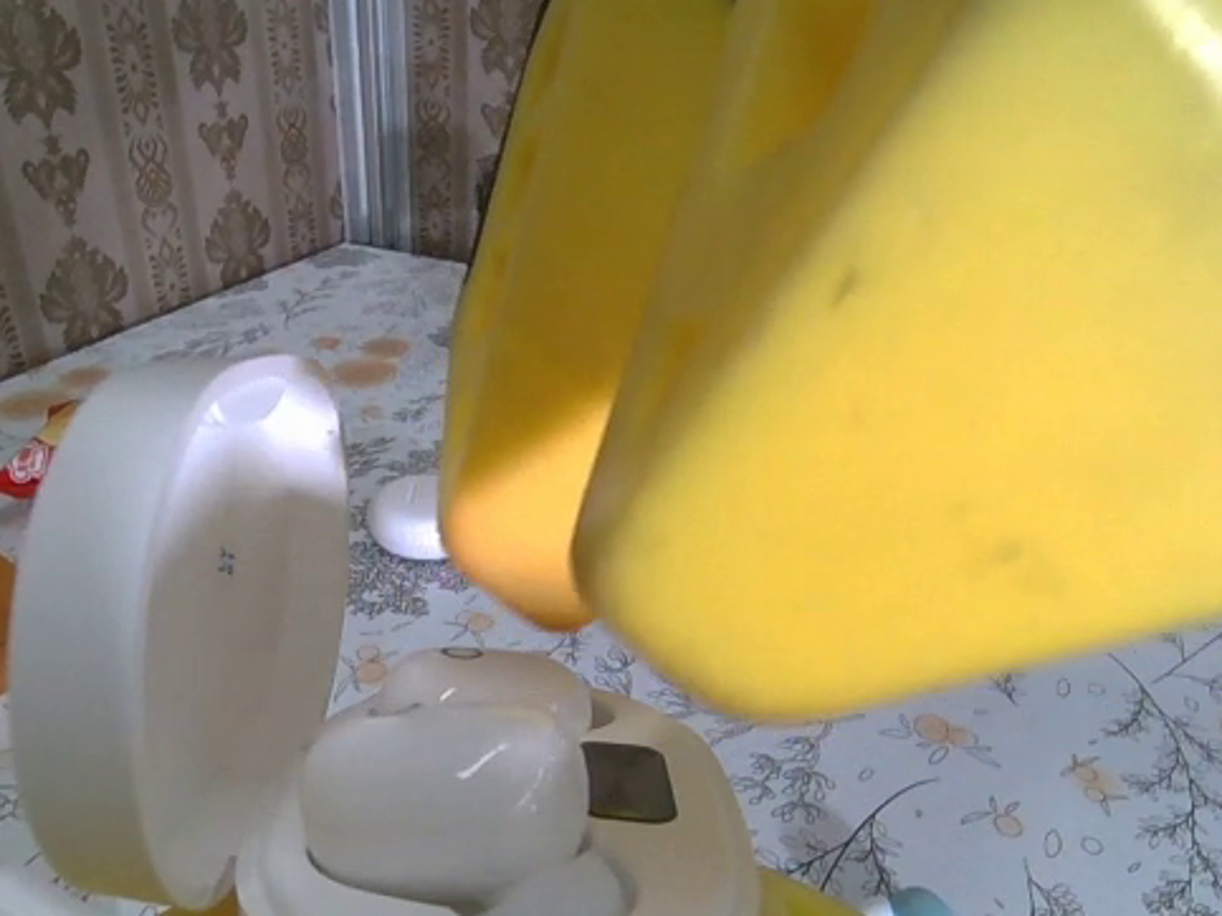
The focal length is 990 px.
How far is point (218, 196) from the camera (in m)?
0.687
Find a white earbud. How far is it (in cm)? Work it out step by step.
Pixel: (449, 798)
Edges: (315, 743), (587, 830)
Size in pixels = sqrt((587 - 315)**2 + (830 - 743)**2) = 286 px
Actual size ~ 2.1 cm
Depth = focal length * actual size / size in pixels = 990 * 2.1 / 286 = 7.3 cm
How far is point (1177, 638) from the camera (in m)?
0.367
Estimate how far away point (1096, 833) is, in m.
0.288
